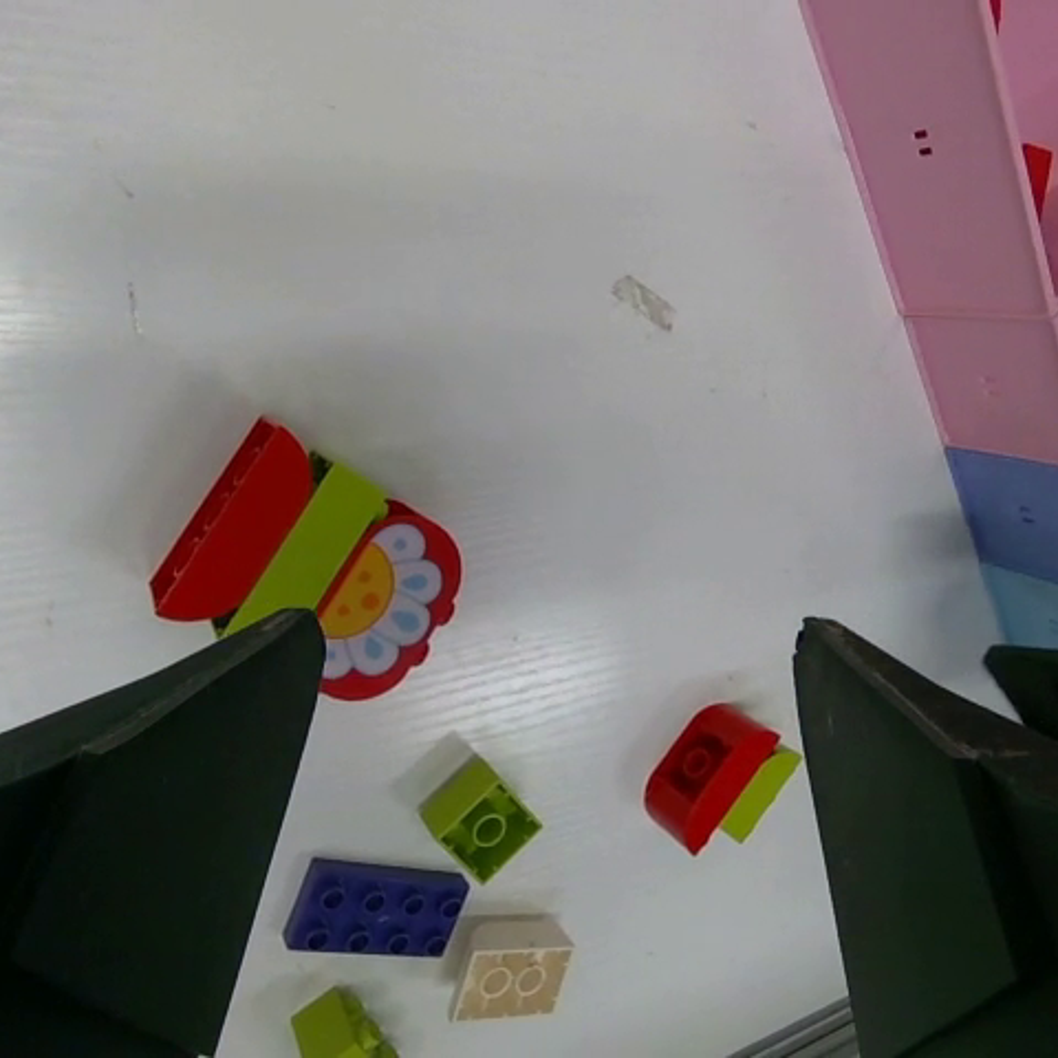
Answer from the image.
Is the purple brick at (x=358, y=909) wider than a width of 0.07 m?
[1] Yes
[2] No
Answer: 2
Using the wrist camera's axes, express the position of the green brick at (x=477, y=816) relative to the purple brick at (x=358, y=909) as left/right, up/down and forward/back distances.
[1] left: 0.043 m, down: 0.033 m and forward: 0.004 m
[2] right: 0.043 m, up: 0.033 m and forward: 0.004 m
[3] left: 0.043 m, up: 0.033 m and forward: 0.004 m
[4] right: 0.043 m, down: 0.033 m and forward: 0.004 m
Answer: 2
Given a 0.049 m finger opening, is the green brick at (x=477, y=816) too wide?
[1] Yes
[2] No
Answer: 2
